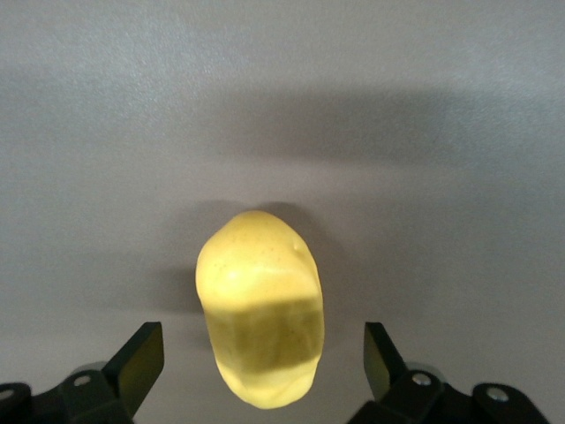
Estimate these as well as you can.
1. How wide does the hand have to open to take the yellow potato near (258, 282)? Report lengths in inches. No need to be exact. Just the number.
2
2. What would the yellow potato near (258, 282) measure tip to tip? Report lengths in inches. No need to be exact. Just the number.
3
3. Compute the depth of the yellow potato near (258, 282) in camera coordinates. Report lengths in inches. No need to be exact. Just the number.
5
